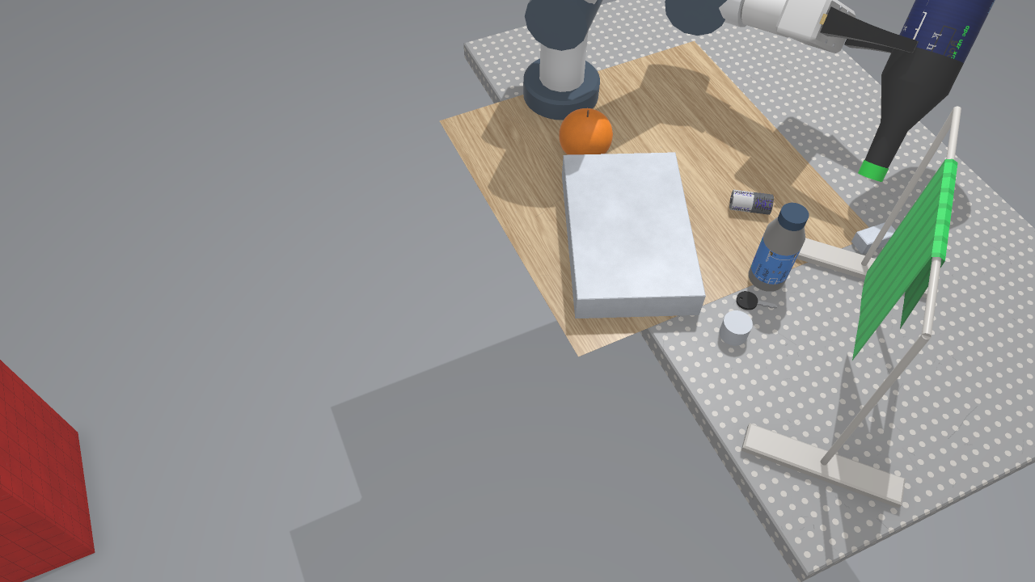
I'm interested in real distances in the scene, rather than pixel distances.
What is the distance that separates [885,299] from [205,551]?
1504 mm

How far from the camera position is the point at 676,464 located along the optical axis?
71.42 inches

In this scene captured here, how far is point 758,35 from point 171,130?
190.2cm

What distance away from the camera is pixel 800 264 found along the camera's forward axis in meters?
0.963

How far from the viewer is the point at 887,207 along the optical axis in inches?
40.05

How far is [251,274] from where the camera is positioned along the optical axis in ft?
6.969

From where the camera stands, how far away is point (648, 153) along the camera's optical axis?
1015mm

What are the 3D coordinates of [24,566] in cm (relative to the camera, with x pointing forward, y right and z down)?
(161.3, -101.2, 56.6)

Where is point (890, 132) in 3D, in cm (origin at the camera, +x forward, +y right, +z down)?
(91.8, 43.6, -18.6)

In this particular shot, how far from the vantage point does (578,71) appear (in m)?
1.072

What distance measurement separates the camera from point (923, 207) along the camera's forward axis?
71.8cm

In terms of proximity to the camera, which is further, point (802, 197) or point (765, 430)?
point (802, 197)

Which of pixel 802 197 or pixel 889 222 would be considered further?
pixel 802 197

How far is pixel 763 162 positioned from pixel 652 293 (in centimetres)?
30.6

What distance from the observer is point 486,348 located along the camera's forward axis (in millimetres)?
1991

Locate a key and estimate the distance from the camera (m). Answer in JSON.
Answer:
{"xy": [751, 301], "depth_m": 0.928}

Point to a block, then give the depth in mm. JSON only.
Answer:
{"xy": [868, 237], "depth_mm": 961}

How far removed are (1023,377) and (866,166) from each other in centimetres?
29.3

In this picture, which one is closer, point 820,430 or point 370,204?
point 820,430
